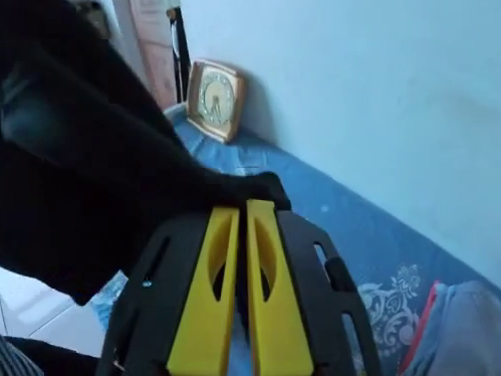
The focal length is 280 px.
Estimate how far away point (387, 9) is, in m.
0.541
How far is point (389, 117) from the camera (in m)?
0.717
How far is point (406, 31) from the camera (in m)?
0.540
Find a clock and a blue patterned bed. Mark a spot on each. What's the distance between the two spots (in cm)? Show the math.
Clock: at (215, 99), depth: about 123.0 cm
Blue patterned bed: at (357, 240), depth: about 82.2 cm
Gap across the image: about 76.4 cm
Depth gap = 123.0 - 82.2 = 40.8 cm
Total distance = sqrt(gap across the image^2 + depth gap^2) = sqrt(76.4^2 + 40.8^2) = 86.6 cm
